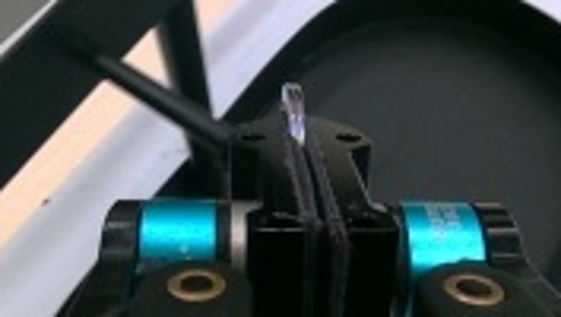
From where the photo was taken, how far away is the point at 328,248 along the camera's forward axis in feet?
0.28

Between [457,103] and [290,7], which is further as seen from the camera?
[290,7]

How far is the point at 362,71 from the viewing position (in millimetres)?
335

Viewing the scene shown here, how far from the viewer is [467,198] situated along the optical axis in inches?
12.18

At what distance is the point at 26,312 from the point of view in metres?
0.30

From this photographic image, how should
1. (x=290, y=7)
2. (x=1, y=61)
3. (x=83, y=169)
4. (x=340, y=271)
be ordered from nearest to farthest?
(x=340, y=271) < (x=1, y=61) < (x=83, y=169) < (x=290, y=7)

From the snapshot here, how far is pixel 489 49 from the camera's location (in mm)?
334

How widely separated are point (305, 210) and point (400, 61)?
260 millimetres

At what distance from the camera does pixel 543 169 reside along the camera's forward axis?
31.2cm

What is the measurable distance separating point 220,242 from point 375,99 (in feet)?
0.82

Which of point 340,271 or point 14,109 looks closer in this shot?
point 340,271

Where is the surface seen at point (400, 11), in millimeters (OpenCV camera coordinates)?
(58, -72, 337)

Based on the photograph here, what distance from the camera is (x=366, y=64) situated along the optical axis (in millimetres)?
337

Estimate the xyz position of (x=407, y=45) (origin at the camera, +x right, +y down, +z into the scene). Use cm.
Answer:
(6.1, -5.5, 34.0)

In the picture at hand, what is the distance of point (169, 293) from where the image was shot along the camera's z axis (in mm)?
71

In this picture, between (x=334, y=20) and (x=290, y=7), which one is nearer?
(x=334, y=20)

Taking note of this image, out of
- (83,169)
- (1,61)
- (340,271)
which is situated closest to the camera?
(340,271)

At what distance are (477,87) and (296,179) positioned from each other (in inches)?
10.03

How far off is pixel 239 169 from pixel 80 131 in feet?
0.79

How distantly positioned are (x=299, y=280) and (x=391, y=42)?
0.27 meters

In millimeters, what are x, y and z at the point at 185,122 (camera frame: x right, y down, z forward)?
(-15, -6, 105)

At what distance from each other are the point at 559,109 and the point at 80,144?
0.22 metres

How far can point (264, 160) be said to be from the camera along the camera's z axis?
0.10m
